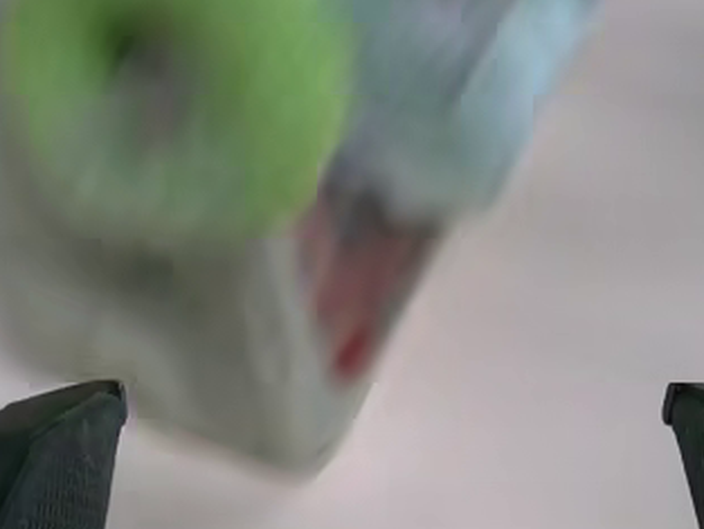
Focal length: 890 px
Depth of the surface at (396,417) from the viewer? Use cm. 26.3 cm
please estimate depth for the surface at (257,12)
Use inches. 5.1 in
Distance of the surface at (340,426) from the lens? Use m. 0.253 m
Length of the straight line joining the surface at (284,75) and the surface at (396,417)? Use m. 0.152 m
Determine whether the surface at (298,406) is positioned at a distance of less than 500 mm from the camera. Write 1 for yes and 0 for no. 1
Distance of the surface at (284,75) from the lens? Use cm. 13.2 cm
